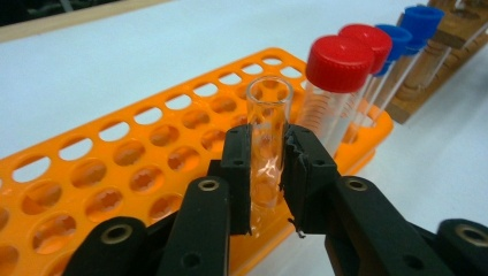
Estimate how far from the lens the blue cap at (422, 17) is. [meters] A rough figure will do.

0.11 m

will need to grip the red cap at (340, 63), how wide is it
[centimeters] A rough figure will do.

2 cm

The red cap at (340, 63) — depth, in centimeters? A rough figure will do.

8 cm

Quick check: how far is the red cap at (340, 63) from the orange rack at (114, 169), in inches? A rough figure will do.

5 in

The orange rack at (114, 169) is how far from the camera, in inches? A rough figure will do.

5 in

